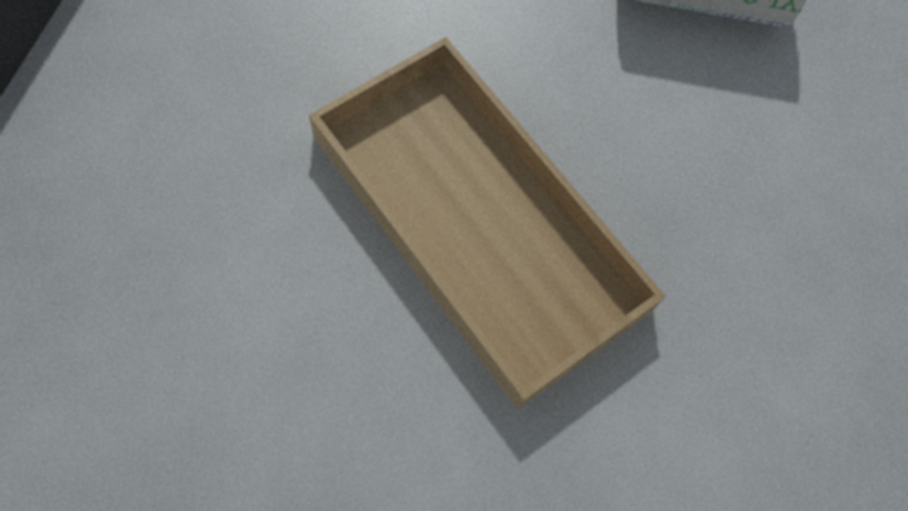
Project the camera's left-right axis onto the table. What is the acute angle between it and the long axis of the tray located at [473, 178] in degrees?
54
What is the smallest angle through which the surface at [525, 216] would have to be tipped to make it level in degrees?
0
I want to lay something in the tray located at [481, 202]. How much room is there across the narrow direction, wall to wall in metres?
0.049
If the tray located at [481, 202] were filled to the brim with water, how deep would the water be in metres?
0.012
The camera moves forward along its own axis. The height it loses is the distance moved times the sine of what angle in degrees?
68
